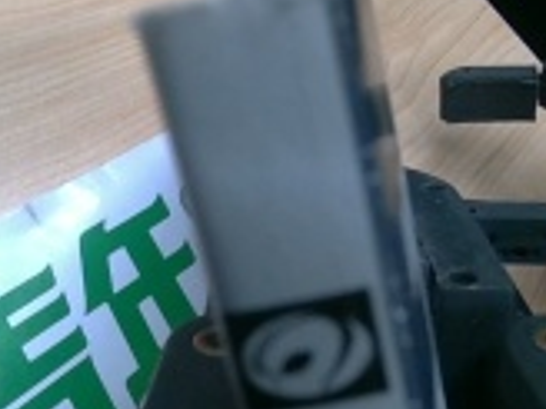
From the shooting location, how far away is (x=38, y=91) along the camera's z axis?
0.740ft

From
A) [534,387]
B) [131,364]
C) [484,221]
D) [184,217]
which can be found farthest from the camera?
[484,221]

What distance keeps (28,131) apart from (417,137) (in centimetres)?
17.8

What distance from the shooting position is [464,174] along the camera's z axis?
334mm

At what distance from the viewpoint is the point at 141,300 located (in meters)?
0.19

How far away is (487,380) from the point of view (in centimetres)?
7.7

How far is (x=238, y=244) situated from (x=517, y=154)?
35.0cm

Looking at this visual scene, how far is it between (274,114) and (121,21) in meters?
0.23

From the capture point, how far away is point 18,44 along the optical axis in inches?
9.07

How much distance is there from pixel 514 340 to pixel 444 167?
0.26m

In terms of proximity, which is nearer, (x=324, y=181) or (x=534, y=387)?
(x=324, y=181)

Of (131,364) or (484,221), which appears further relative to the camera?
(484,221)

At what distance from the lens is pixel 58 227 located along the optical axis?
185 mm

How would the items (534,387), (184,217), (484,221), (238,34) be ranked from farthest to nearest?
(484,221) → (184,217) → (534,387) → (238,34)

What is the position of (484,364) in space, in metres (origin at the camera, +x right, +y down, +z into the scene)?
(0.023, 0.017, 0.078)

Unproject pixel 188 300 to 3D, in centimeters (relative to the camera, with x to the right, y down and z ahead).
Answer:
(-2.3, 2.6, 19.7)

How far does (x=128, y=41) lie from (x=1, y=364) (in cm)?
13.5

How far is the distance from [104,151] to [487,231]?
12.7cm

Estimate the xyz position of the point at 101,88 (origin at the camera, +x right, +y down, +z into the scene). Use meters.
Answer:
(-0.057, -0.039, 0.241)

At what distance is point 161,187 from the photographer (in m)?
0.21

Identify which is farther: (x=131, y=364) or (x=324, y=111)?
(x=131, y=364)

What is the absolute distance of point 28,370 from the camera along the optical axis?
0.540ft

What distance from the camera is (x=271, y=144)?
0.136 ft
